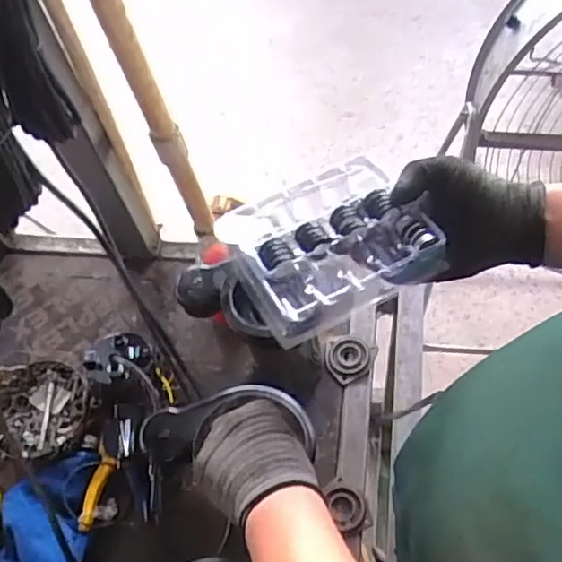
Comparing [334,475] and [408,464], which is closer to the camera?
[408,464]

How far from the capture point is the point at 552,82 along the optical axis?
111.8 centimetres

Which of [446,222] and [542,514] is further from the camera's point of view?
[446,222]

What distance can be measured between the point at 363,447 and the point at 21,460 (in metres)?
0.438

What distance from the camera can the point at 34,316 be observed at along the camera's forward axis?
90.9 cm

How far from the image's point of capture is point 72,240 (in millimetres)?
982

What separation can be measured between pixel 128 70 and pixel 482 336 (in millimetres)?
1317

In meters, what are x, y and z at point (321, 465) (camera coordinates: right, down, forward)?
(0.050, 0.229, 0.737)

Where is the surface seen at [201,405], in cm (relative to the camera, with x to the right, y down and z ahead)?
(-8.0, 12.6, 61.0)

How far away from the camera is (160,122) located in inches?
30.96

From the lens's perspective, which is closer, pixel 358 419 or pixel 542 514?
pixel 542 514

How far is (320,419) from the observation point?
77.1 centimetres

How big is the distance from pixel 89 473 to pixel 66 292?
1.022 ft

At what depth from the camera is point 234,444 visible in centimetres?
50.5

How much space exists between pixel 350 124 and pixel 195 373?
1715mm

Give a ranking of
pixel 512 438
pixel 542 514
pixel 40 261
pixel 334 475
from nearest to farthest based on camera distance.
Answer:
pixel 542 514, pixel 512 438, pixel 334 475, pixel 40 261

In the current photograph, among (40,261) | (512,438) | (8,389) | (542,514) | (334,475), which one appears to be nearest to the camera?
(542,514)

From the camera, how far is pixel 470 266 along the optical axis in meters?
0.533

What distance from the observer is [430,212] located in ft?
1.731

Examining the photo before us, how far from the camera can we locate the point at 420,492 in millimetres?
441

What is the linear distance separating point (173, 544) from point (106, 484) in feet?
0.368

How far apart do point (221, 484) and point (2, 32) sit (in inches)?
16.41

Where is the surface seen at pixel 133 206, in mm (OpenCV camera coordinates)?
(-210, -105, 882)
